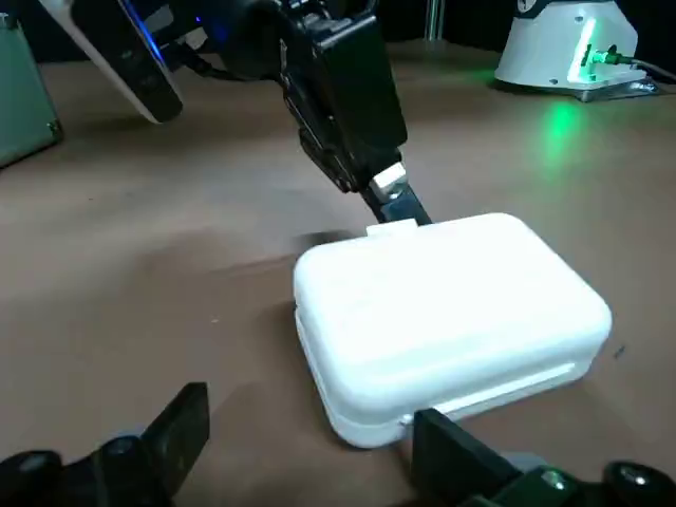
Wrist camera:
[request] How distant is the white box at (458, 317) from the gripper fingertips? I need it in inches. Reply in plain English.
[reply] Estimated at 2.4 inches.
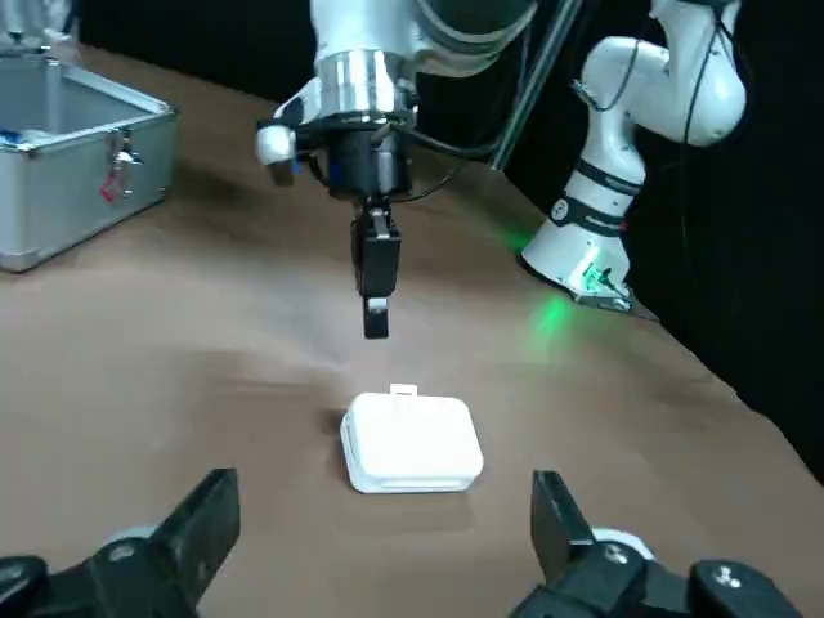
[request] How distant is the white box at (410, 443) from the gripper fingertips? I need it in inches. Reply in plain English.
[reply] Estimated at 9.5 inches.
